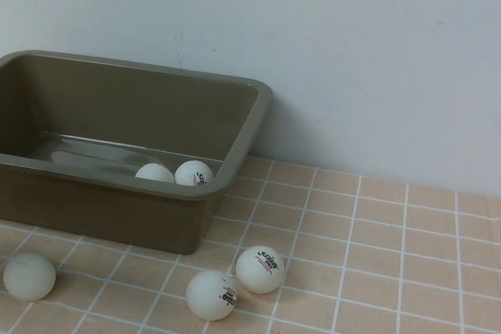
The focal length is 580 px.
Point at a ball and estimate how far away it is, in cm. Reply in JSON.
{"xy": [211, 295], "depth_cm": 44.3}
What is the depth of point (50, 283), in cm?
47.4
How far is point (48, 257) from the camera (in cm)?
52.5
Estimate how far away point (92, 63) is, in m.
0.64
